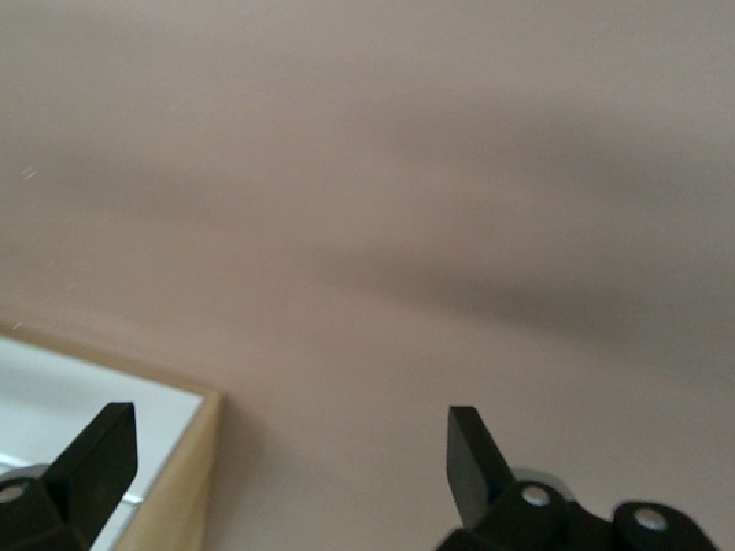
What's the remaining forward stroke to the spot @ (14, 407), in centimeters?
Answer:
~18.6 centimeters
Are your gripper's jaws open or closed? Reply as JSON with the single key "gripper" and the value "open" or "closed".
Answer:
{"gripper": "open"}
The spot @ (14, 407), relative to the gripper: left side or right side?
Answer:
left
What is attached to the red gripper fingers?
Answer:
The gripper fingers are black, with silvery round fasteners.
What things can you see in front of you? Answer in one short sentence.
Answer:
I can see two black gripper fingers, a white object with a light wood-coloured edge, and a plain beige surface.
